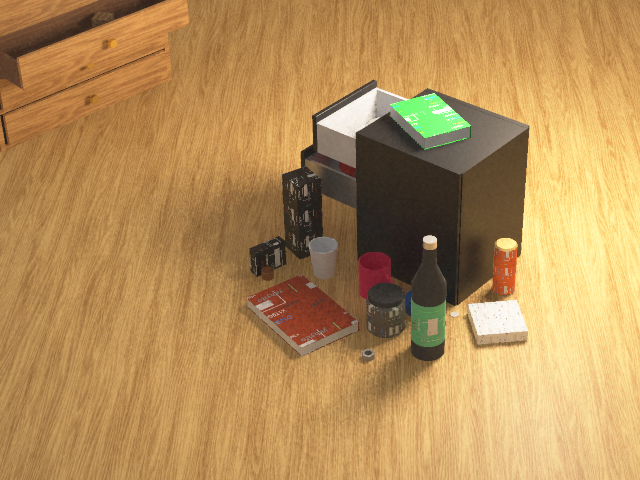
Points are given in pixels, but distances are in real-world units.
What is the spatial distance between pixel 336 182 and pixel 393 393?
0.609 metres

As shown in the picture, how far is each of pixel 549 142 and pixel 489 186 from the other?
2.454ft

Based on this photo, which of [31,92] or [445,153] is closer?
[445,153]

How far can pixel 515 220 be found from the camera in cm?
331.4

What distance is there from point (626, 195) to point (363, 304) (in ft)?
2.706

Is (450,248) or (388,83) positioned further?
(388,83)

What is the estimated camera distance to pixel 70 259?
344.0 centimetres

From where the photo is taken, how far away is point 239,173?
375.3cm

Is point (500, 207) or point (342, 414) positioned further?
point (500, 207)

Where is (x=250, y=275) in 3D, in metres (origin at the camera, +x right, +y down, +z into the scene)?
(-0.168, 0.086, 3.364)

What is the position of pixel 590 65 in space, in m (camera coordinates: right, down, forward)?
(0.820, -0.529, 4.212)

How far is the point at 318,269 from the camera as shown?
3325 millimetres

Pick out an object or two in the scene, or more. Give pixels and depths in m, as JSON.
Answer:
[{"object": "box", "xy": [268, 255], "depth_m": 3.346}]

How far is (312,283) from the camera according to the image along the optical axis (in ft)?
10.782

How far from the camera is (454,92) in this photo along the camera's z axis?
4095 mm

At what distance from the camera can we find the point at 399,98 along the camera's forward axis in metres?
3.402

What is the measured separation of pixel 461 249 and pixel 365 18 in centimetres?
156.4

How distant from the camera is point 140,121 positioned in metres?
4.003
